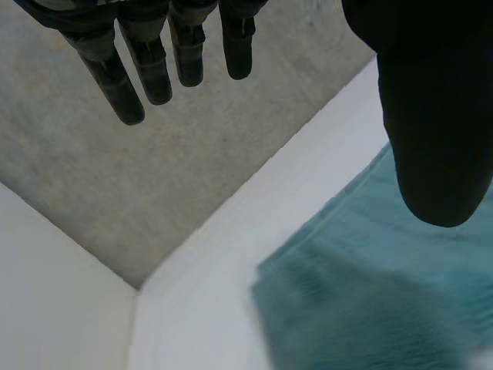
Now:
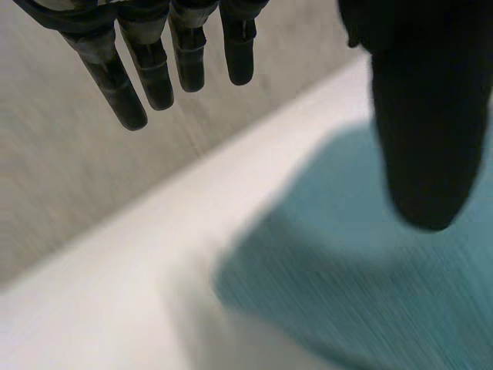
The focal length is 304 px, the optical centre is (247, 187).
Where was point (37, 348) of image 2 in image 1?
[234, 267]
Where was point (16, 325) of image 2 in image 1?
[207, 259]
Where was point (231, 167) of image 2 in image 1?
[354, 106]
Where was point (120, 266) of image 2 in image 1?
[278, 203]
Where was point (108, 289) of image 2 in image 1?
[275, 219]
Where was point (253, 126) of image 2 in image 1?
[362, 68]
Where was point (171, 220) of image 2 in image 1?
[310, 161]
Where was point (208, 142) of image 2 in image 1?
[321, 93]
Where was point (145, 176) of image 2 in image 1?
[271, 135]
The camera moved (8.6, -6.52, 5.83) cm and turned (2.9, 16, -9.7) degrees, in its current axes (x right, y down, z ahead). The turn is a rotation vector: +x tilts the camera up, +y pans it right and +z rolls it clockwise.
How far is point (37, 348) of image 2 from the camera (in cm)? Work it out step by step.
Same point in image 1: (234, 267)
Lens distortion: small
With the camera's turn undone = (234, 267) rotated by (-2.9, -16, 9.7) degrees = (129, 278)
Disparity in x = 129 − 37 = 92 px
Pixels from centre = 129 − 247 = -118 px
Depth = (focal length × move right − pixels from centre × move ahead) / disparity = (304 × 8.6 − (-118) × 5.83) / 92 = (2614.4 − (-687.94)) / 92 = 3302.34 / 92 = 35.9 cm
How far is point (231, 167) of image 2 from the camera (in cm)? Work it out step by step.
Same point in image 1: (354, 106)
Lens distortion: small
With the camera's turn undone = (354, 106) rotated by (-2.9, -16, 9.7) degrees = (275, 137)
Disparity in x = 275 − 231 = 44 px
Pixels from centre = 275 − 247 = 28 px
Depth = (focal length × move right − pixels from centre × move ahead) / disparity = (304 × 8.6 − 28 × 5.83) / 44 = (2614.4 − 163.24) / 44 = 2451.16 / 44 = 55.7 cm
